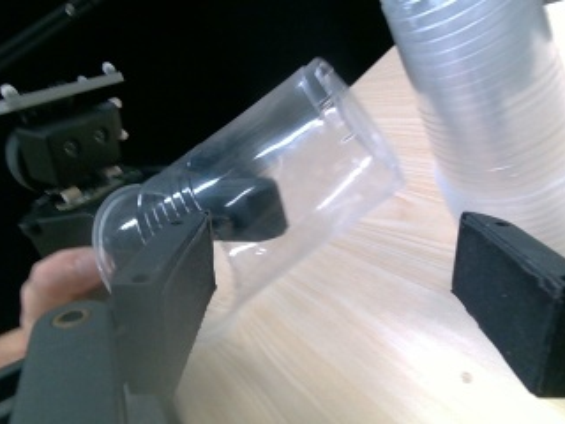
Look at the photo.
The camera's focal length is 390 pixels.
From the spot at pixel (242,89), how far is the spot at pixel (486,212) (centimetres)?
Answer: 111.4 centimetres
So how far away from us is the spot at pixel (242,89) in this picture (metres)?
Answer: 1.195 metres
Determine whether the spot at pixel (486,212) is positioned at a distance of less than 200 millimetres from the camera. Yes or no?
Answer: yes
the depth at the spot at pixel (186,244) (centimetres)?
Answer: 8.6 centimetres
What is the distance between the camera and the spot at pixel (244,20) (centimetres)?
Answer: 111.4 centimetres
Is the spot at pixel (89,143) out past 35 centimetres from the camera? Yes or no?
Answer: no
